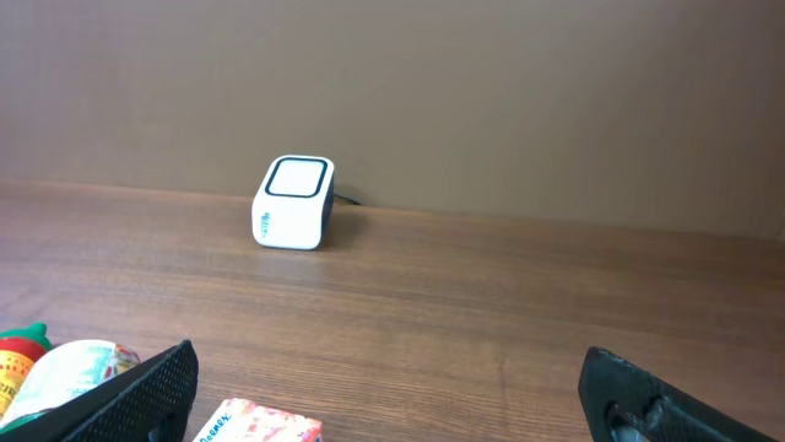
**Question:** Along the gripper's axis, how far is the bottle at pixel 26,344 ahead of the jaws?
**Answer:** 0.153 m

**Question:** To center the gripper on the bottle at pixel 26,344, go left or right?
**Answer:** left

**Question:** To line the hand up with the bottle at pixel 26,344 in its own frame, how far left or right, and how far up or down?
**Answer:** 0.269 m left / 0.134 m down

